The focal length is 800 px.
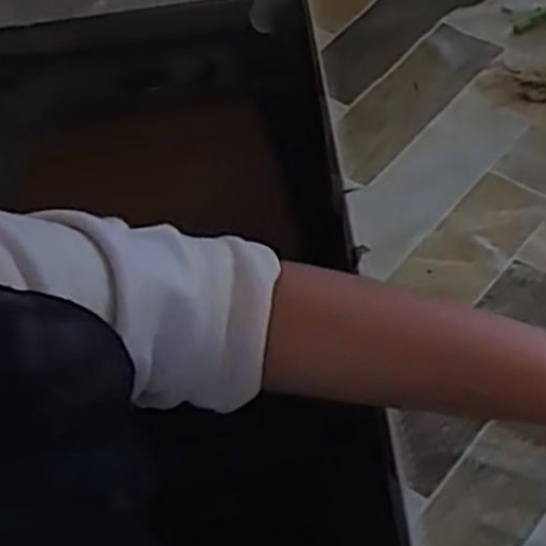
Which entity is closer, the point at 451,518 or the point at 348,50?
the point at 451,518

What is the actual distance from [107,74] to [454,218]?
1.775 ft

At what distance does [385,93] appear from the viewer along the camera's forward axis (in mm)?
563

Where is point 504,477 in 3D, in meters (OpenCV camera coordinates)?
(0.130, 0.114, 0.446)

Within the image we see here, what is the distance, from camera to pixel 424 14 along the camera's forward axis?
0.595 meters

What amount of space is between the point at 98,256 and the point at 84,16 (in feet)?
2.016

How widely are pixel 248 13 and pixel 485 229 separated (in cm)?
47.1

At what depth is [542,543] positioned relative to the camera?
0.429 meters

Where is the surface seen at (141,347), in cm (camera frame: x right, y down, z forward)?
(-5.4, 3.0, 34.8)

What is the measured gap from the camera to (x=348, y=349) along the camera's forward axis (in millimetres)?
379

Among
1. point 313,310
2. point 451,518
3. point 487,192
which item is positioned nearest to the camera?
point 313,310

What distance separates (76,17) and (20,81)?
0.336 feet

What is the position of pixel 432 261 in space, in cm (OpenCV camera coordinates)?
(10.3, -0.8, 50.6)

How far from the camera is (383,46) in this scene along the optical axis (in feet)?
1.924

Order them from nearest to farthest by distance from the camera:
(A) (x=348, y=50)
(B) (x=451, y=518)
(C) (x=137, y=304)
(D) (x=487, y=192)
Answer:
(C) (x=137, y=304) < (B) (x=451, y=518) < (D) (x=487, y=192) < (A) (x=348, y=50)

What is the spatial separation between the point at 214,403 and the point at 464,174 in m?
0.242

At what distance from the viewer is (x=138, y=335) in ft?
1.131

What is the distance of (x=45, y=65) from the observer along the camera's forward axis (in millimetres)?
907

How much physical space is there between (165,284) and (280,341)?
69 millimetres

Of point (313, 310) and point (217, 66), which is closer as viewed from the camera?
point (313, 310)

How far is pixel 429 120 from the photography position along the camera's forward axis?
55.2 cm

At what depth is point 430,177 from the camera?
1.740 ft

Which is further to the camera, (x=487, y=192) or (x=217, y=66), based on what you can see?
(x=217, y=66)
